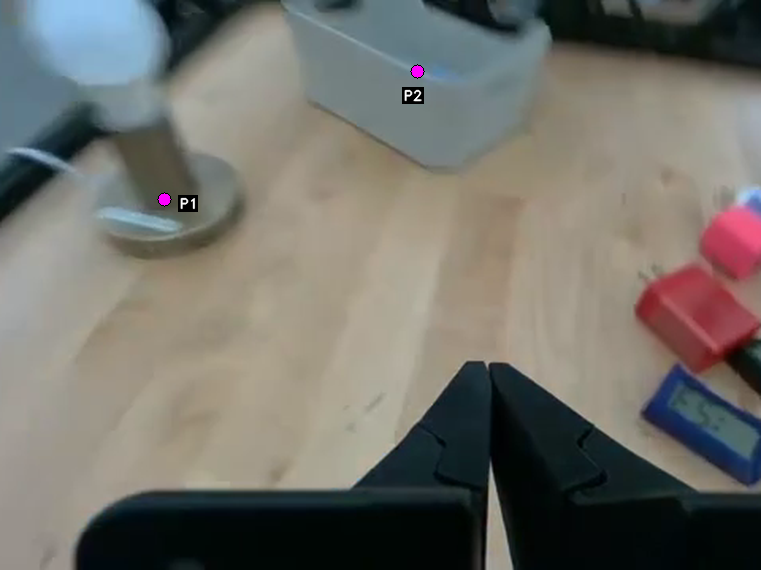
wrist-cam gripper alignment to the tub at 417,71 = Left 2.5 cm; up 7.7 cm
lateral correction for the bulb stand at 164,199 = Left
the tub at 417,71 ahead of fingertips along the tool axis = 29.7 cm
